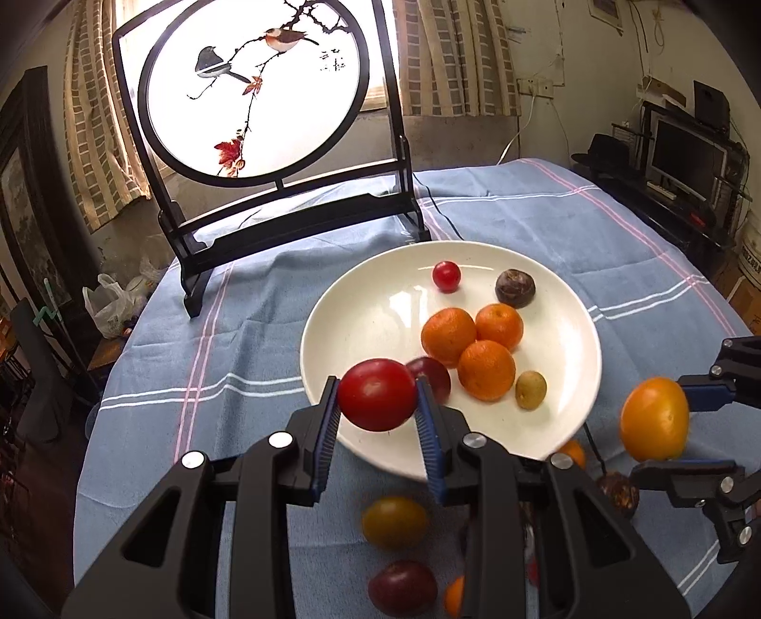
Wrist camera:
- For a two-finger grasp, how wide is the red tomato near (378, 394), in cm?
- 2.9cm
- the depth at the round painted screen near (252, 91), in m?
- 0.254m
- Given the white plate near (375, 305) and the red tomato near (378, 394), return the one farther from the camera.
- The white plate
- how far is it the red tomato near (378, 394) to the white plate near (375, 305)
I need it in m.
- 0.198m
